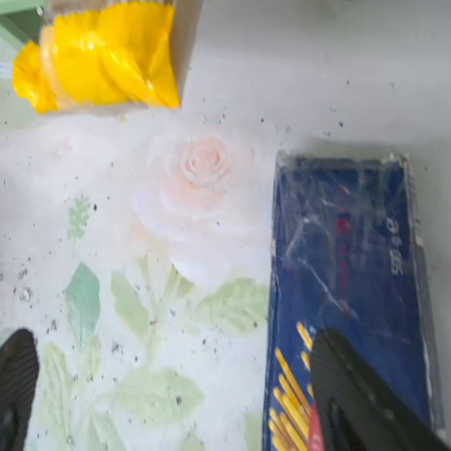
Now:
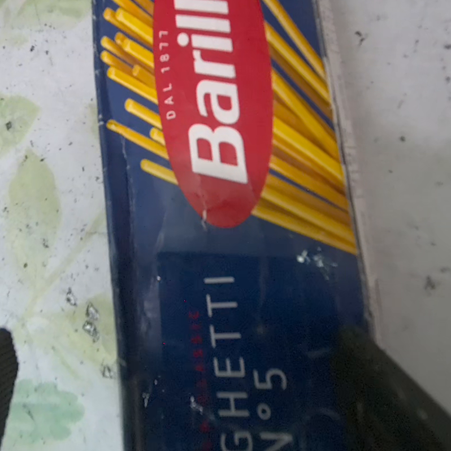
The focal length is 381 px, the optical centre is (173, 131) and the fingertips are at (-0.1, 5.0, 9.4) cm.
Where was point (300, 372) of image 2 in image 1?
out of view
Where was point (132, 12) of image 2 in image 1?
[294, 403]
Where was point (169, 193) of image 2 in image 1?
out of view
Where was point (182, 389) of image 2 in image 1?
out of view
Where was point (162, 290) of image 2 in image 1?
out of view
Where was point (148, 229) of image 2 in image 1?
out of view
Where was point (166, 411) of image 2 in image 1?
out of view
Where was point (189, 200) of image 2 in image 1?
out of view
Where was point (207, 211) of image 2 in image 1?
out of view
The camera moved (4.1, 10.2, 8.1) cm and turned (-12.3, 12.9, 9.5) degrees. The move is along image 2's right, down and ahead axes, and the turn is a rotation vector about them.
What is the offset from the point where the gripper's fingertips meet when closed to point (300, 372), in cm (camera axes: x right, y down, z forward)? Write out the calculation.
Same point in image 1: out of view, so can't triangulate
Estimated depth ≈ 9.2 cm
Right of the camera ≈ 3.1 cm
Down from the camera ≈ 5.4 cm
From the fingertips = (right, down, depth) - fingertips = (3.1, 5.4, 9.2) - (-0.1, 5.0, 9.4) = (3.2, 0.4, -0.2) cm
Between the fingers? maybe
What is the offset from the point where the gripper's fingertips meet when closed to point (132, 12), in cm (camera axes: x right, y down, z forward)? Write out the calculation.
Same point in image 1: (294, 403)
Lens distortion: small, but non-square pixels can throw off triangulation
Estimated depth ≈ 11.7 cm
Right of the camera ≈ -1.3 cm
Down from the camera ≈ -3.4 cm
From the fingertips = (right, down, depth) - fingertips = (-1.3, -3.4, 11.7) - (-0.1, 5.0, 9.4) = (-1.2, -8.4, 2.3) cm
Between the fingers? no
